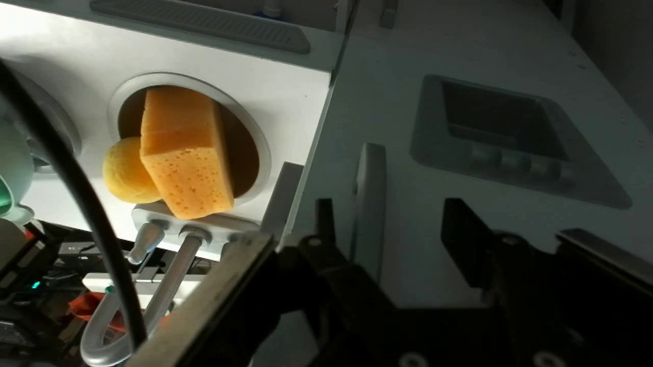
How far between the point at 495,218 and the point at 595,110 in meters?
0.192

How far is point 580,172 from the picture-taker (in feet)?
0.797

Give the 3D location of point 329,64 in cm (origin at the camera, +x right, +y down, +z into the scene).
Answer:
(0.3, -9.5, 29.8)

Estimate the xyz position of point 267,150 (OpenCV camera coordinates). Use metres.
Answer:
(-0.055, -0.032, 0.346)

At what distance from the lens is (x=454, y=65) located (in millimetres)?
338

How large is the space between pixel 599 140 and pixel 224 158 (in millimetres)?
298

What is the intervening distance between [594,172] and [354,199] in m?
0.168

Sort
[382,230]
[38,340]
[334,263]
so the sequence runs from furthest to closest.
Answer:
[38,340] → [382,230] → [334,263]

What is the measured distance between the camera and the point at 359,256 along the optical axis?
0.481 ft

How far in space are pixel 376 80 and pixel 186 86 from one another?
6.24 inches

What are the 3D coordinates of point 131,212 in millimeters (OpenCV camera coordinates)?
(-224, 33, 431)

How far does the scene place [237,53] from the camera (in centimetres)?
29.0

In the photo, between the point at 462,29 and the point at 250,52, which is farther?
the point at 462,29

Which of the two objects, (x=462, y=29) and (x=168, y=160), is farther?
(x=462, y=29)

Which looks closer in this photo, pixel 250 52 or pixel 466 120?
pixel 250 52

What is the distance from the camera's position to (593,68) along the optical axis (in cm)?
38.2

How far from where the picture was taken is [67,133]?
373 millimetres

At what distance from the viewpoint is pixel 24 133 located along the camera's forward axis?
0.364 meters

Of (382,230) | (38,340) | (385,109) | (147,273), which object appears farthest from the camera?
(38,340)

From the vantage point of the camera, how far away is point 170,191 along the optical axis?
325 millimetres

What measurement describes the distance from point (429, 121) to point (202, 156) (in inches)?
7.14

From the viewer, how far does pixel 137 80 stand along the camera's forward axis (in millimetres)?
325

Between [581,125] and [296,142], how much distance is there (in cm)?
23.0
